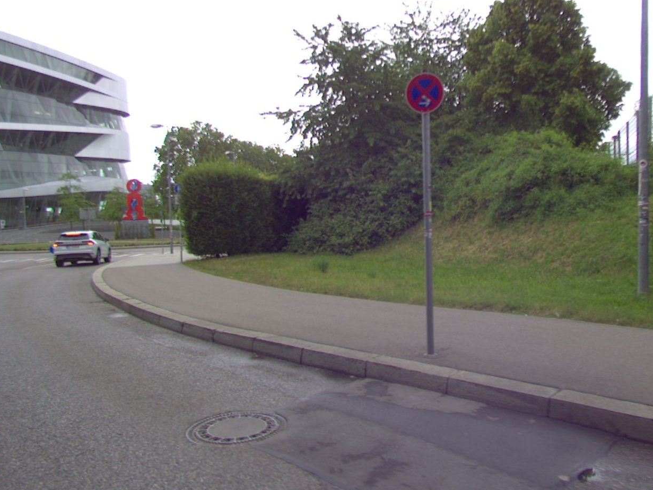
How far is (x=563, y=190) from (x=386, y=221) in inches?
353

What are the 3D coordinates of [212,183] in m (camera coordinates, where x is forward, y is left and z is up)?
(22.34, 4.62, 2.45)

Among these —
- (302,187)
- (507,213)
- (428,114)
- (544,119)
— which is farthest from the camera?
(302,187)

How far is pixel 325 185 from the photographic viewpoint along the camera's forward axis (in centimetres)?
2479

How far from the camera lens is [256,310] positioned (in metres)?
9.30

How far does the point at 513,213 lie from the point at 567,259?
14.9 feet

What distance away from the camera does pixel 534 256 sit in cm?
1336

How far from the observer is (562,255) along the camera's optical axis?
40.3 ft

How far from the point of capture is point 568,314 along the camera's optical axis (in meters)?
7.20

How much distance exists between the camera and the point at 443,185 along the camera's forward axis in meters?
22.4

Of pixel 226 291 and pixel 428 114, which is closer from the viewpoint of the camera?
pixel 428 114

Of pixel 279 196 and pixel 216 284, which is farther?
pixel 279 196

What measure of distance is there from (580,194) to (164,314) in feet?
37.4

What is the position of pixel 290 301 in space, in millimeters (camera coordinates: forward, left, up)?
(10239, 658, -1039)

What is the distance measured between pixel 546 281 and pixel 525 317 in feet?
14.0

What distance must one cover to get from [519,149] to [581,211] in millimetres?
4786

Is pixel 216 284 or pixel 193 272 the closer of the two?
pixel 216 284

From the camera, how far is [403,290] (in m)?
11.0

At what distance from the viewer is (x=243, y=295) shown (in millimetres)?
11588

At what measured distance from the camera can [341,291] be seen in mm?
11009

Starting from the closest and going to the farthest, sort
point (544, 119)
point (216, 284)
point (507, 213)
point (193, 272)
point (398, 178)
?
point (216, 284) → point (507, 213) → point (193, 272) → point (398, 178) → point (544, 119)

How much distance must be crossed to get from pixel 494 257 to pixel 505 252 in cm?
32

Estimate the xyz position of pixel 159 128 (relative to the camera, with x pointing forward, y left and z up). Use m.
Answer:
(35.78, 10.79, 7.40)
